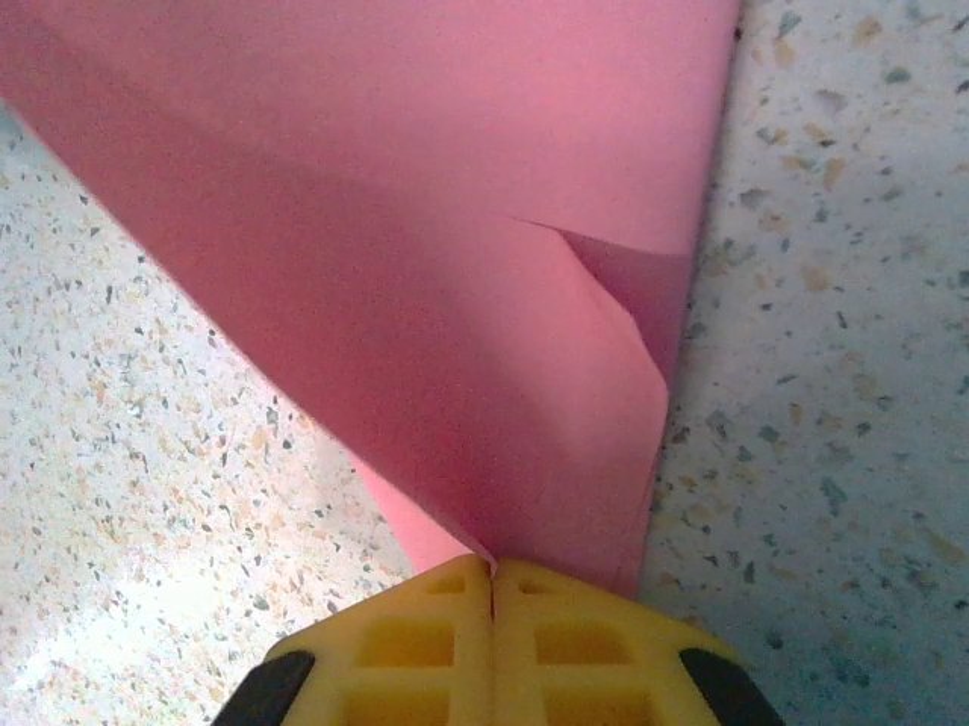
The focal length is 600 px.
For the TCP to aim directly at the curled pink sheet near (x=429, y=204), the required in-plane correction is 1.0 cm left and 5.5 cm up.
The forward offset of the curled pink sheet from the gripper's fingertips along the tool axis is 2.0 cm.
